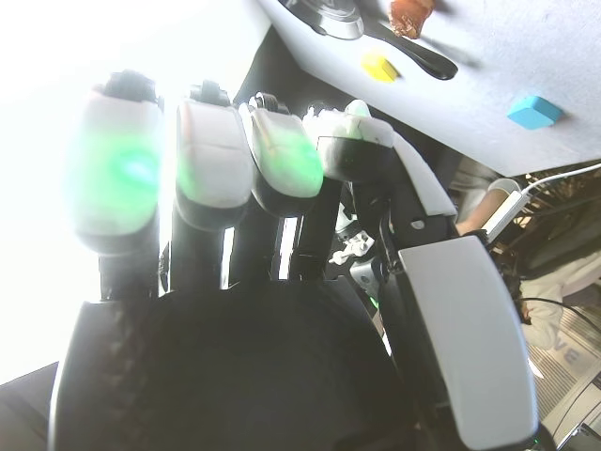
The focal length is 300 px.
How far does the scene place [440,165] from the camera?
102.7 centimetres

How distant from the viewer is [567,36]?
0.240m

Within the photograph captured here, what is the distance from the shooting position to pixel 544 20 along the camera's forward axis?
238mm

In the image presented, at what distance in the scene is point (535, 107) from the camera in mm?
343

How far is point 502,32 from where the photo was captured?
27.7 cm

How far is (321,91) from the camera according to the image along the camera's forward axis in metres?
0.772
